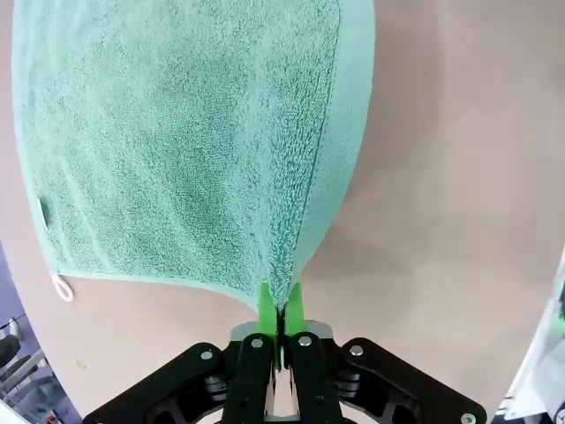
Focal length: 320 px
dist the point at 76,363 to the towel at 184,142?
355 millimetres.

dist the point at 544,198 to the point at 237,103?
214 millimetres.

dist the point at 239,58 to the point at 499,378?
330 millimetres.

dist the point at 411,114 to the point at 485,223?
86 millimetres.

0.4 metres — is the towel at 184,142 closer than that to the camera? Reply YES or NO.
YES.

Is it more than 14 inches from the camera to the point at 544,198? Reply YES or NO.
NO.

